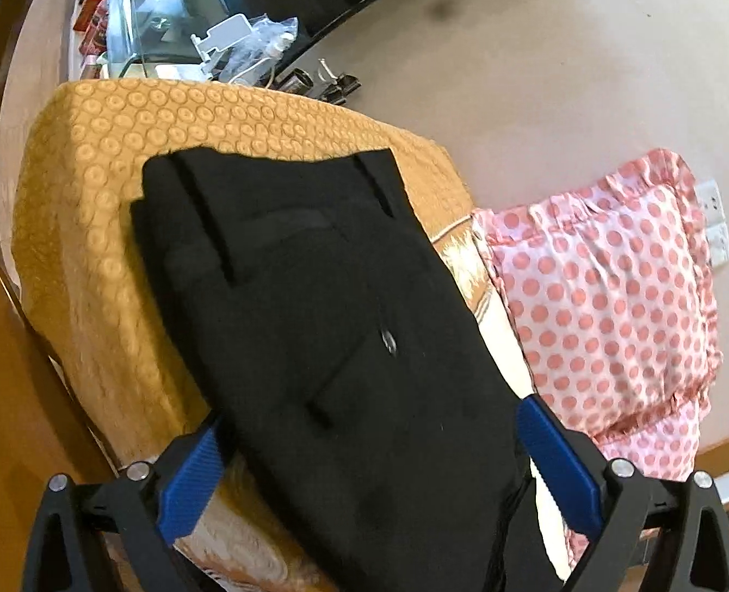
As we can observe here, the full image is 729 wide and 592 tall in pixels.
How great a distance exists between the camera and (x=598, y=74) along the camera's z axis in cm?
39.7

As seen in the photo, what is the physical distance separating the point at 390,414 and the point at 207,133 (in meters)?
0.160

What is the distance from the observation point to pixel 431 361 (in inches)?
7.77

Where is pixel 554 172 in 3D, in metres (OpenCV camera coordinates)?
(0.340, -0.230, 0.506)

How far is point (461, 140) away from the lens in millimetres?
566

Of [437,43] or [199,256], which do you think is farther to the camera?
[437,43]

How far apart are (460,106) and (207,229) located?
2.001 ft

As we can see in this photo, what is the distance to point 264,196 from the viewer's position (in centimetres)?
12.1

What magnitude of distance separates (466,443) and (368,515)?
11.5cm

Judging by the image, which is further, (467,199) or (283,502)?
(467,199)

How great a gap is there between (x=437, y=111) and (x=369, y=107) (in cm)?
14.6

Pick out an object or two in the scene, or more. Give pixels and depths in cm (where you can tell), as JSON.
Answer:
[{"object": "bed", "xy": [101, 181]}, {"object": "black pants", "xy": [329, 300], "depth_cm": 13.3}, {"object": "pink dotted pillow", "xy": [612, 290], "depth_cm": 42.4}]

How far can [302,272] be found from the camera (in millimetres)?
123

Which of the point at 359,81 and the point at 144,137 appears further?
the point at 359,81

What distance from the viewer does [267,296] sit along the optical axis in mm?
108

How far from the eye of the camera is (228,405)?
87 mm

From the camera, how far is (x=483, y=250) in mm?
466

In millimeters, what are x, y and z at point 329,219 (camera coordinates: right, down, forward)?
(-16, -35, 151)
